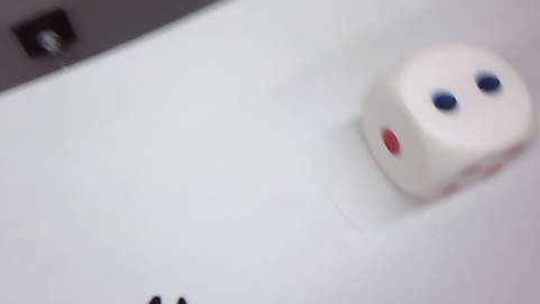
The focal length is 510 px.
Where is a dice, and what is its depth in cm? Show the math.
Location: (449, 123)
Endpoints: (414, 56), (479, 174)
Apparent size = √((479 - 414)² + (174 - 56)²) = 135 px
True size ≈ 8.4 cm
Distance = focal length · true size / apparent size = 510 · 8.4 / 135 = 31.7 cm
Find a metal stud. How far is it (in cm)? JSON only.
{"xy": [47, 35], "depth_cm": 86.7}
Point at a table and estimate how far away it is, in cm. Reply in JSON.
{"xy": [128, 203], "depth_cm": 37.5}
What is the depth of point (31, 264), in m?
0.35
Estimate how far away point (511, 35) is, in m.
0.43
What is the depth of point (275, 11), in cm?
46.1
